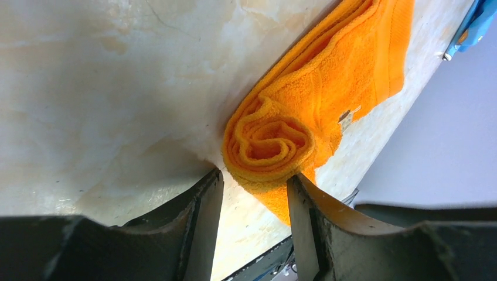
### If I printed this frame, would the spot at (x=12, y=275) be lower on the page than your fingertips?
yes

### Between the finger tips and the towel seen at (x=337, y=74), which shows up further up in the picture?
the towel seen at (x=337, y=74)

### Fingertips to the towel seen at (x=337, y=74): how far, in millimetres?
~83 mm

